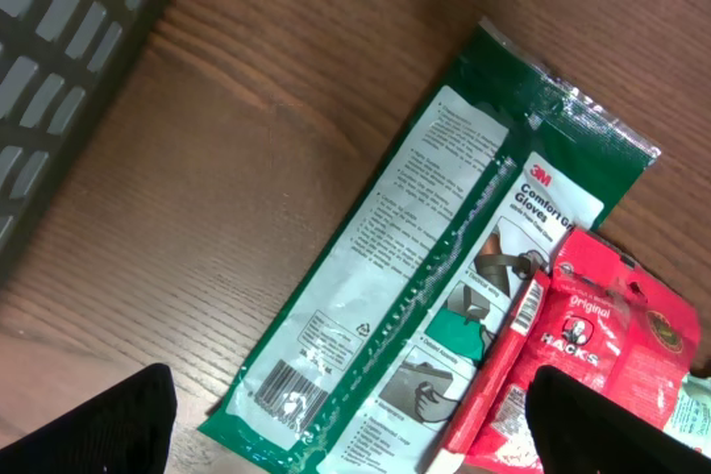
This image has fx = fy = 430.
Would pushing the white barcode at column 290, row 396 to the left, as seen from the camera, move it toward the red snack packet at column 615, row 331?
No
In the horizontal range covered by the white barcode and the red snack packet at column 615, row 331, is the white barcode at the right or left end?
Left
